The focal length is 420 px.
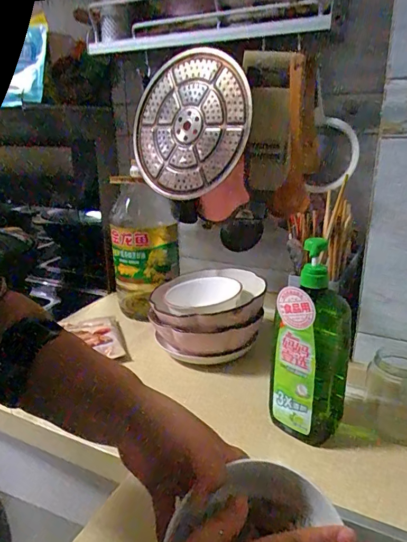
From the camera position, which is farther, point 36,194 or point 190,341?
point 36,194

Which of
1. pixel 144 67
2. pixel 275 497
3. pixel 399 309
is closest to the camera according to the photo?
pixel 275 497

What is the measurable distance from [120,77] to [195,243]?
0.400m

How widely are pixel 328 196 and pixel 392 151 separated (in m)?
0.176

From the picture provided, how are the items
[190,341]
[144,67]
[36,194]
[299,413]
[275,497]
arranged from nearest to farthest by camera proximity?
[275,497] → [299,413] → [190,341] → [144,67] → [36,194]

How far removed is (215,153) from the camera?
28.97 inches

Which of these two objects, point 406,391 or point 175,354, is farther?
point 175,354

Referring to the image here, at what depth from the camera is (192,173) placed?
29.94 inches

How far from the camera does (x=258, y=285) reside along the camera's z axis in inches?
31.22

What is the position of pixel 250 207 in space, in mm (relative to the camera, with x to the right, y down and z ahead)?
(97, -129, 852)

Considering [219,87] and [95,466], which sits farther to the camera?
[219,87]

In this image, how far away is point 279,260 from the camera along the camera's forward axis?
0.883 metres

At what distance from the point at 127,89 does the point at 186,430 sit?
784 mm

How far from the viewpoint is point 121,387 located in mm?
375

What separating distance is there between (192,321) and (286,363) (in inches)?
7.74

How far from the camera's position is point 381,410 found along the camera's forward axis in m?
0.649

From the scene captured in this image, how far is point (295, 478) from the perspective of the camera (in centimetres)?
33.5

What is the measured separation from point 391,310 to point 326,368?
14.3 cm

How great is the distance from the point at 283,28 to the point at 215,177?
0.264 meters

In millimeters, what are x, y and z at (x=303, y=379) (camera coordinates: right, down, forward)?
(131, 143, 546)

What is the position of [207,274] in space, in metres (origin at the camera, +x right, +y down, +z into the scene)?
(0.008, 0.007, 0.857)

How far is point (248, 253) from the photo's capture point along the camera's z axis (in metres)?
0.913

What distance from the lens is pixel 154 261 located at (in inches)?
35.14
